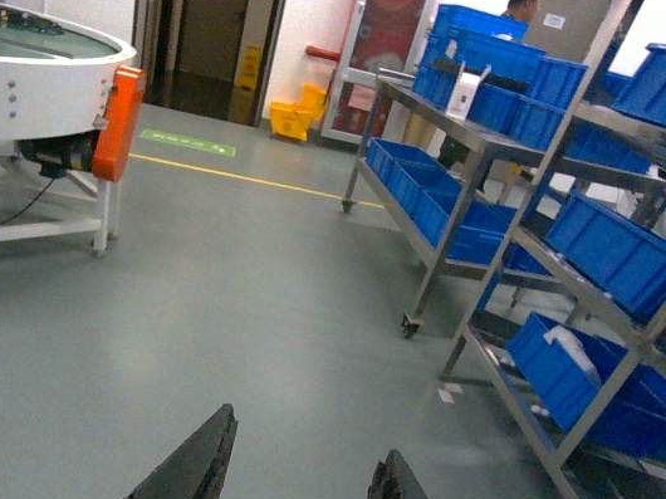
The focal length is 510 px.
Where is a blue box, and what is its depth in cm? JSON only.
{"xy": [613, 250], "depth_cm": 135.3}
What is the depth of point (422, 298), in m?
2.133
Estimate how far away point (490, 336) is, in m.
1.918
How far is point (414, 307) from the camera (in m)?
2.169
